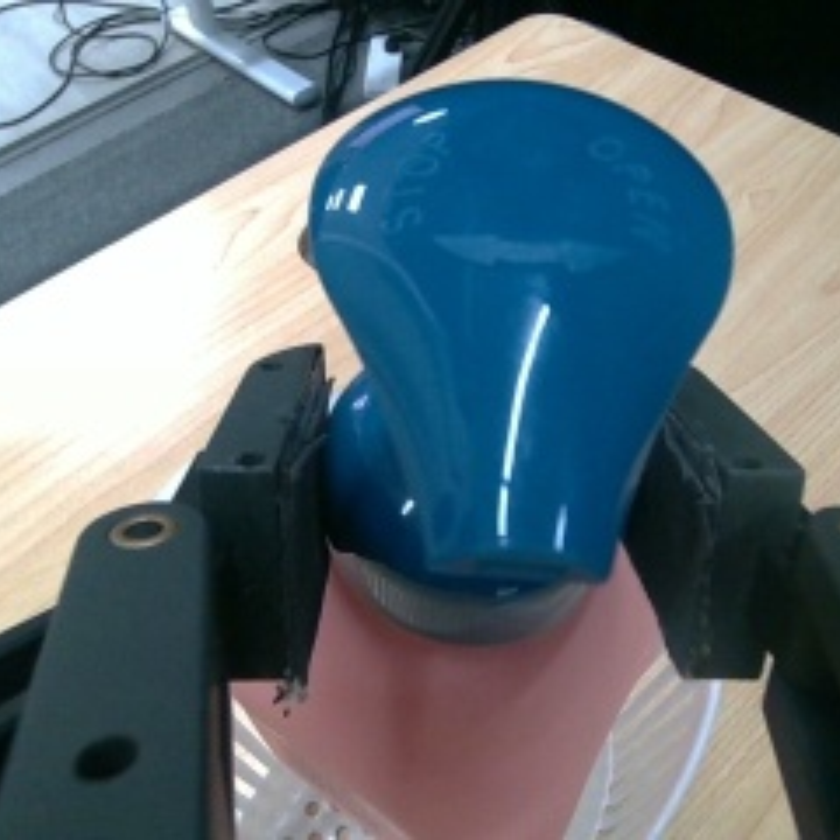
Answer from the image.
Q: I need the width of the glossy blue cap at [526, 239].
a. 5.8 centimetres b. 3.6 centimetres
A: b
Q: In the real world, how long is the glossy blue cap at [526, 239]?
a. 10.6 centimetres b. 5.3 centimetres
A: b
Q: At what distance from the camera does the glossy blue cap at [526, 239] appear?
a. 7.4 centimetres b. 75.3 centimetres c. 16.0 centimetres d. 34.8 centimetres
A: a
